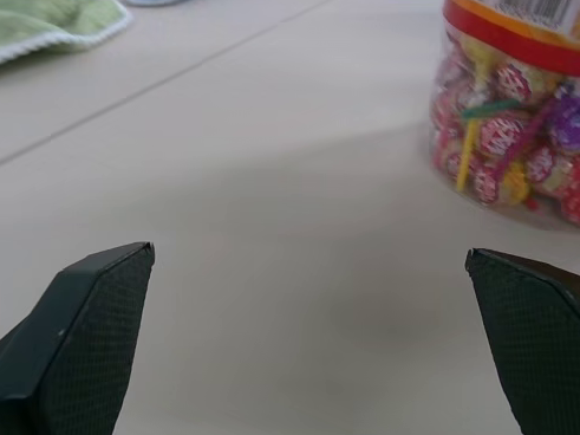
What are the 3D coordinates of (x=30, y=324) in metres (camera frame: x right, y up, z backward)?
(-0.036, -0.015, -0.062)

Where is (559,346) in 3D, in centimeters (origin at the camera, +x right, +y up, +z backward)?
(4.1, -2.0, -7.1)

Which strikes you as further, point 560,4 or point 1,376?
point 560,4

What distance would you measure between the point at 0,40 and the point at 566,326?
0.383 m

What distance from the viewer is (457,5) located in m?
0.209

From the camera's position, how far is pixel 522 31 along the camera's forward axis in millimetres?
189

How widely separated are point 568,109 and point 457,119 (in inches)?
1.87

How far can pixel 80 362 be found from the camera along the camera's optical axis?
6.4 centimetres

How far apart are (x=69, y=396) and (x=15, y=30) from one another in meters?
0.358

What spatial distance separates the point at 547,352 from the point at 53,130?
0.275 metres

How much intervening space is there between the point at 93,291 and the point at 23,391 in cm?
1.8

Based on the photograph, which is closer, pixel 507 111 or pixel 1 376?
pixel 1 376

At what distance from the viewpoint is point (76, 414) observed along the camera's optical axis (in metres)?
0.063

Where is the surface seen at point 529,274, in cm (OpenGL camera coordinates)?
(4.1, -1.0, -8.0)

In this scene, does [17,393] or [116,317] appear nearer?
[17,393]

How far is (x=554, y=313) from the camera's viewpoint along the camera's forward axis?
0.237 ft

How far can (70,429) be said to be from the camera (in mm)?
61

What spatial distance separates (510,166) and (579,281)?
15.2 cm

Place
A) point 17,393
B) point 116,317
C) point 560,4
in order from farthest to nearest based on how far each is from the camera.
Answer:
point 560,4 → point 116,317 → point 17,393

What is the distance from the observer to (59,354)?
59mm

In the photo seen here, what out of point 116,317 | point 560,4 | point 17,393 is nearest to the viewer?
point 17,393

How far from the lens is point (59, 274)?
7.3cm

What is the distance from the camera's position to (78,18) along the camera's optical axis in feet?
1.300
